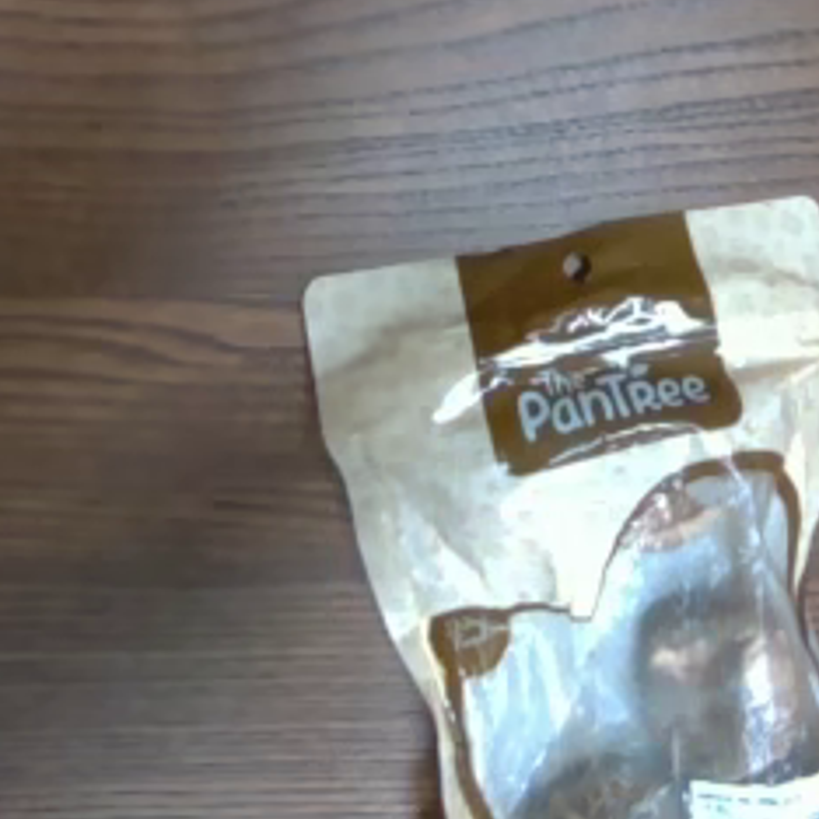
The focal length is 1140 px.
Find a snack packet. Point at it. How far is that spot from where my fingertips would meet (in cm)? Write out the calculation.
Where the fingertips would meet: at (541, 657), depth ≈ 9.5 cm
Snack packet: at (568, 379), depth ≈ 31.0 cm
Forward = object depth - fingertip depth = 31.0 - 9.5 = 21.5 cm
Right of the fingertips ≈ 0.5 cm
Down from the fingertips ≈ 0.0 cm
Total distance = sqrt(forward^2 + right^2 + down^2) = sqrt(21.5^2 + 0.5^2 + 0.0^2) = 21.5 cm
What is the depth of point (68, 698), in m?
0.309
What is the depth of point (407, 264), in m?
0.321
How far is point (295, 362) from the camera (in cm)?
31.6
